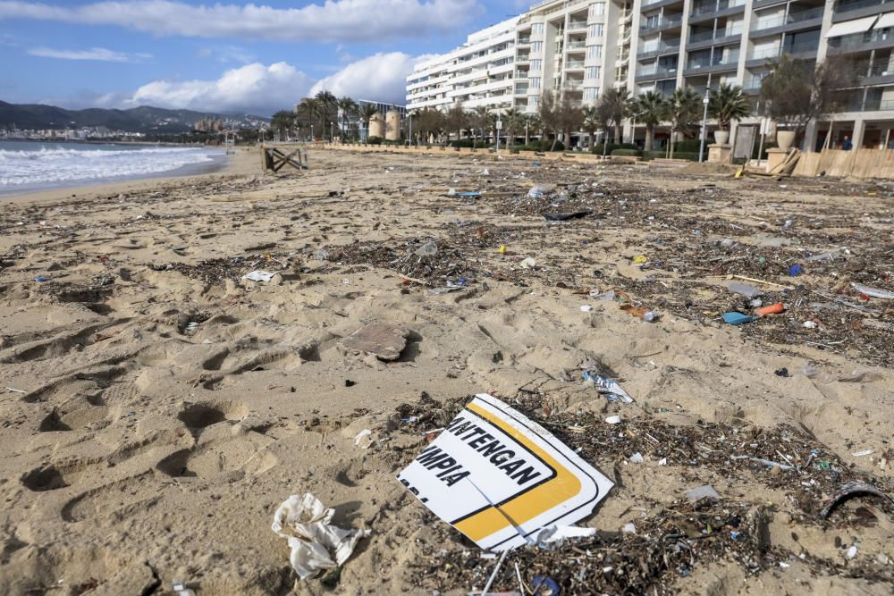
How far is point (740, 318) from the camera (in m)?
4.461
